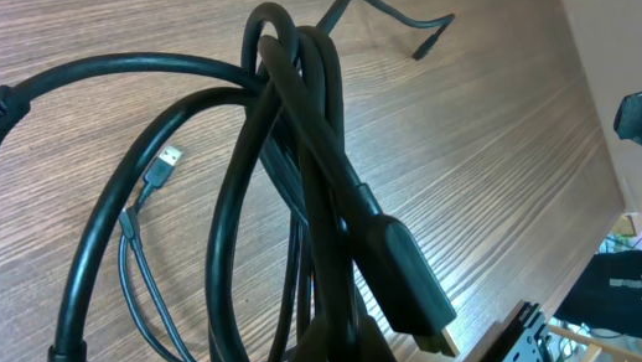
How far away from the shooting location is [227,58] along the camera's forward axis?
1.146 ft

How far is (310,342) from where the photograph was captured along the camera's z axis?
0.247 ft

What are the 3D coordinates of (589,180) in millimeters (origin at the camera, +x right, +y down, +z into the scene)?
(473, -1, 675)

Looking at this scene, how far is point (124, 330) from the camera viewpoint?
0.938 feet

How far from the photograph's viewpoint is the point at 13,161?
0.27 m

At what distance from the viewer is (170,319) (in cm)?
29.4

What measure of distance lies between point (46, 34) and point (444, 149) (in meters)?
0.39

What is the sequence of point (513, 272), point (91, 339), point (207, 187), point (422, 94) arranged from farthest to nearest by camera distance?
point (513, 272) → point (422, 94) → point (207, 187) → point (91, 339)

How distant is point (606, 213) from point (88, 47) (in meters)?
0.81

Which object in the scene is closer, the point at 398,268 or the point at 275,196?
the point at 398,268

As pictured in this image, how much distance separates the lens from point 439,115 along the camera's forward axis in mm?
482

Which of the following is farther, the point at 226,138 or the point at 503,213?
the point at 503,213

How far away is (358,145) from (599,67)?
560 millimetres

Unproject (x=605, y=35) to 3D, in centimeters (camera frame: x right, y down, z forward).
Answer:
(48.8, -25.0, 66.0)

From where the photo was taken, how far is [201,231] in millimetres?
321

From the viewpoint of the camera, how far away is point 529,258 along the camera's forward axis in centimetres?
55.4

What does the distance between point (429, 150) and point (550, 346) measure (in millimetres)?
321

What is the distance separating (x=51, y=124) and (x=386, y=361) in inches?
11.52

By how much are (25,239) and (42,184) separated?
0.04 metres

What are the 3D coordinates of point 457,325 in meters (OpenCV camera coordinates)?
(0.162, 0.171, 0.461)

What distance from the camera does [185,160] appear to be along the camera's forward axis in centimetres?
32.1

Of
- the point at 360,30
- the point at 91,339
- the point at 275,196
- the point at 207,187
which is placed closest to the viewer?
the point at 91,339
